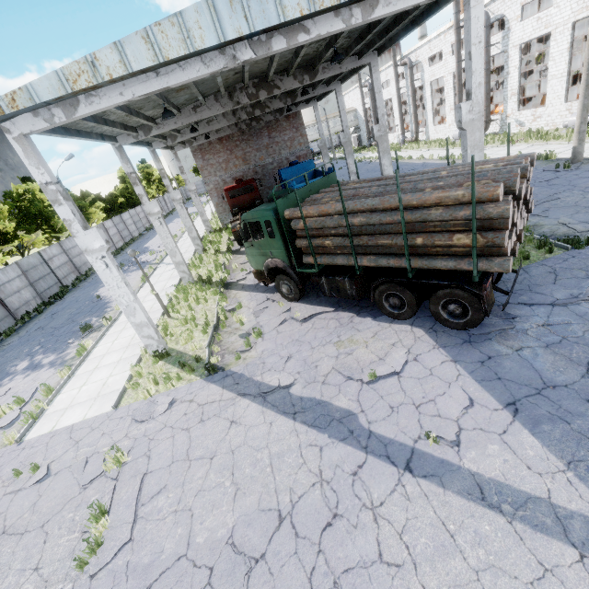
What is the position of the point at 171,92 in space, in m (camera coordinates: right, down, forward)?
(-4.66, -7.67, 11.18)

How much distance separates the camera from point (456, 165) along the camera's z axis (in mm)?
7957

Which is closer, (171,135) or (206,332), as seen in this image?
(206,332)

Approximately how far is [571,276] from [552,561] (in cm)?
724

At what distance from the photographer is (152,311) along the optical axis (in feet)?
50.1

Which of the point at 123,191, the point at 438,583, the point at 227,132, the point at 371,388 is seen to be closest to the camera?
the point at 438,583

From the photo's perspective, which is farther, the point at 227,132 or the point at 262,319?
the point at 227,132

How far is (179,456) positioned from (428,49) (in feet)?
158

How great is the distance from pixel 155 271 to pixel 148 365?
13751mm

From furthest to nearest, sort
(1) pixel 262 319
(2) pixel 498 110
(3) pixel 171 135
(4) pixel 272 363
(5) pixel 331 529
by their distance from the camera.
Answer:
(2) pixel 498 110, (3) pixel 171 135, (1) pixel 262 319, (4) pixel 272 363, (5) pixel 331 529

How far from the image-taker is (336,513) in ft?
15.8

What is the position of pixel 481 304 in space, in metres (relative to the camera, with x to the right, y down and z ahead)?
(4.37, 0.23, 6.88)

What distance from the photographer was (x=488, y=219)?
18.8ft

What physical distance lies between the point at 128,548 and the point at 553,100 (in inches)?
1452

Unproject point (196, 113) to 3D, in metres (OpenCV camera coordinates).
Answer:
(-4.69, -8.64, 14.08)

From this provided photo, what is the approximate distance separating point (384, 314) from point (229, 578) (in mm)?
7061

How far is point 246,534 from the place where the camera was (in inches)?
194

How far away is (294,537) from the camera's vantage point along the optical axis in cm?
470

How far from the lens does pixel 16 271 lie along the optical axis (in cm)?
2164

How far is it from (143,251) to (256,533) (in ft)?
104

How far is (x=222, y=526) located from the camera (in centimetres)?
515

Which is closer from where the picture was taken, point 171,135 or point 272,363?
point 272,363

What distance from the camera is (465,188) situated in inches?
225
